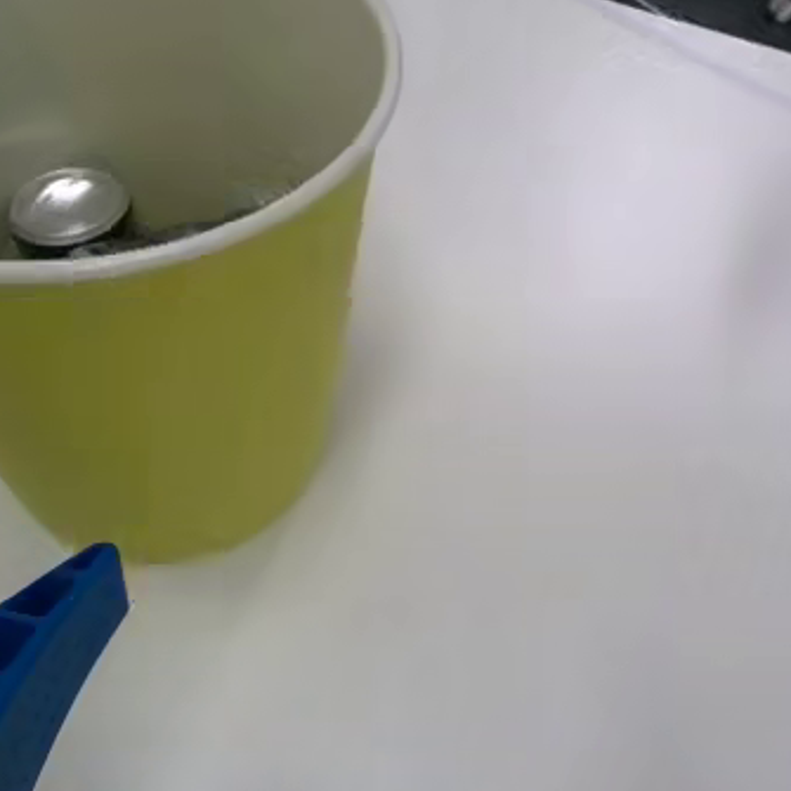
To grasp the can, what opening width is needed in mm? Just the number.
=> 50
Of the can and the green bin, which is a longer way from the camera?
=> can
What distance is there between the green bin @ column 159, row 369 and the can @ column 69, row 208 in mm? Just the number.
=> 158
